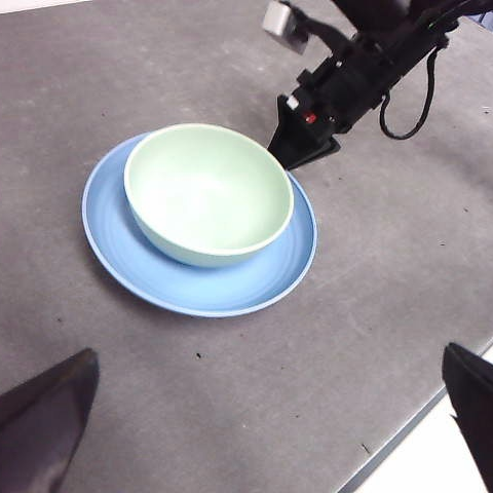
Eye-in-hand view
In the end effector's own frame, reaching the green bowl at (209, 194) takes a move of 2.6 inches to the left, 1.7 inches down and 14.0 inches forward.
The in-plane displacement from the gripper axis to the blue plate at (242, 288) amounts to 1.1 inches to the left and 4.5 inches down.
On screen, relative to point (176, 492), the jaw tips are higher.
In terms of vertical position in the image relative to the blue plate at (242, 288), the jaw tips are further down.
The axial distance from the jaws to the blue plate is 11.2 inches.
